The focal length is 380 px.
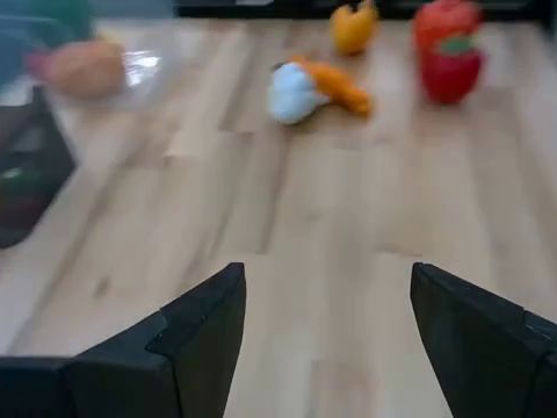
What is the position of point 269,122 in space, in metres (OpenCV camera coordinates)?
(-0.009, -0.097, 0.425)

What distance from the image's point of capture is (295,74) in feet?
1.269

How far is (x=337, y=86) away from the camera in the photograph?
16.47 inches

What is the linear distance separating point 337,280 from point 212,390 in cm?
22.1

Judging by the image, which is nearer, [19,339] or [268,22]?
[19,339]

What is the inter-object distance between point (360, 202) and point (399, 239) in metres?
0.051

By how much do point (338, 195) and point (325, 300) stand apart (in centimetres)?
10.6

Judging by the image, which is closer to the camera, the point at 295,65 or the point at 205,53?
the point at 295,65

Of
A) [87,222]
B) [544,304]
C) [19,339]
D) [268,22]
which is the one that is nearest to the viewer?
[544,304]

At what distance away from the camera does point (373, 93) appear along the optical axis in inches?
17.56

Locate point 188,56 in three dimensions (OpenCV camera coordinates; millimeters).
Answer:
(-126, -215, 537)

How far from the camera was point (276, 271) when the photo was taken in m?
0.301

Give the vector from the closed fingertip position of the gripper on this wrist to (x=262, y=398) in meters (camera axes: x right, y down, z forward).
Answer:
(-0.025, 0.102, 0.132)

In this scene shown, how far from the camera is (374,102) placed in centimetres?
43.4

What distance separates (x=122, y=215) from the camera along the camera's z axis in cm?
35.3

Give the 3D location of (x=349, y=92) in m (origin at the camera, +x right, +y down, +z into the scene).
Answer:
(0.079, -0.129, 0.414)

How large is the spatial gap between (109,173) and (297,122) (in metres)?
0.205

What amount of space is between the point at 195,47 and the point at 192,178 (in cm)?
27.2

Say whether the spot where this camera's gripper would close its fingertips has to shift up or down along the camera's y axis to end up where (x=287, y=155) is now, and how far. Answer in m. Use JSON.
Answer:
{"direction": "up", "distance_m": 0.075}

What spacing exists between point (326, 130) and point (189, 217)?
6.84 inches

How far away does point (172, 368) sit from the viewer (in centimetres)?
6.0

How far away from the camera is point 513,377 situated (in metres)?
0.061

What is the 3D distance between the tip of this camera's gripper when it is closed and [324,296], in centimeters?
18.1

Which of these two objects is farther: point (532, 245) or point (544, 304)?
point (532, 245)

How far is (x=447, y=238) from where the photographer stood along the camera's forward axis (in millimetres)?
306

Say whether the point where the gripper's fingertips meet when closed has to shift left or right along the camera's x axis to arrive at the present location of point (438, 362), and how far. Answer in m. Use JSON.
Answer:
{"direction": "right", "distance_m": 0.023}

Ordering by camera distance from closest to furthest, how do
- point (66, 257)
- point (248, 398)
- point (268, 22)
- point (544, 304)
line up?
point (248, 398) → point (544, 304) → point (66, 257) → point (268, 22)
